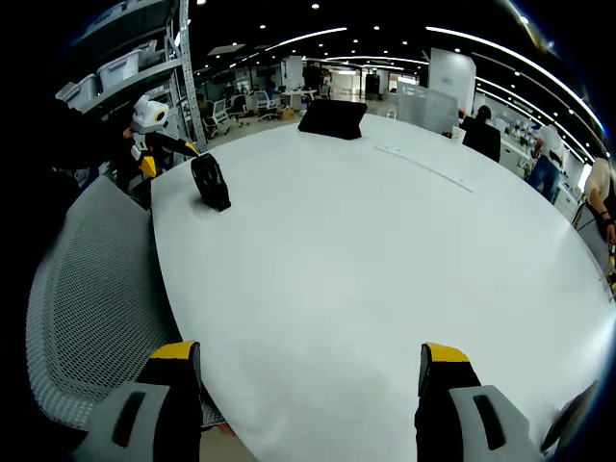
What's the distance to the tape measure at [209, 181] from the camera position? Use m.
0.308
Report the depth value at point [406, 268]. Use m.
0.226
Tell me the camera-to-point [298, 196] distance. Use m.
0.332
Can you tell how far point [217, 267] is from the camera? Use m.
0.237
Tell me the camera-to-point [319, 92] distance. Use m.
4.141
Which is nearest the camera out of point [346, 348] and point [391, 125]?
point [346, 348]
